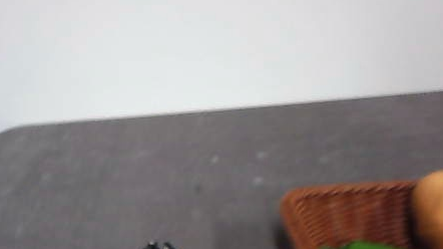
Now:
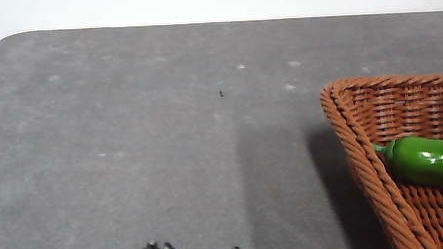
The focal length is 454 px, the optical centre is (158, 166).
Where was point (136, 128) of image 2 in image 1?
[124, 228]
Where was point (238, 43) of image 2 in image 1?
[211, 134]
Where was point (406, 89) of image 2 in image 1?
[353, 196]
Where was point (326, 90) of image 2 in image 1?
[285, 199]
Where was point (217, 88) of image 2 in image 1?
[194, 184]
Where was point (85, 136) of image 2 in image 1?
[78, 238]
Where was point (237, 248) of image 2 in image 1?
out of view
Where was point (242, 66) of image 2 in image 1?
[215, 159]
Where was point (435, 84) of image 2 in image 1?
[377, 191]
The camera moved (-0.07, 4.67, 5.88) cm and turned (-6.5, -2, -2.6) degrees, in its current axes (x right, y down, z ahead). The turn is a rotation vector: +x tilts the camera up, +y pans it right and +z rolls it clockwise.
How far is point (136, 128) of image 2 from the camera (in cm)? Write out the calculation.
Same point in image 1: (124, 228)
Lens distortion: small
With the camera's turn undone = (124, 228) rotated by (6.5, 2, 2.6) degrees = (139, 175)
Parallax in y = 175 - 128 = 47 px
Pixels from centre = 175 - 166 = 9 px
Depth = (focal length · move down - pixels from centre · move ahead) / parallax = (454 · 4.67 - 9 · 5.88) / 47 = (2120.18 - 52.92) / 47 = 2067.26 / 47 = 44.0 cm
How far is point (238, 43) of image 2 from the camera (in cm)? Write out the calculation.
Same point in image 1: (211, 134)
Lens distortion: small
With the camera's turn undone = (211, 134) rotated by (6.5, 2, 2.6) degrees = (231, 84)
Parallax in y = 84 - 43 = 41 px
Pixels from centre = 84 - 166 = -82 px
Depth = (focal length · move down - pixels from centre · move ahead) / parallax = (454 · 4.67 - (-82) · 5.88) / 41 = (2120.18 - (-482.16)) / 41 = 2602.34 / 41 = 63.5 cm
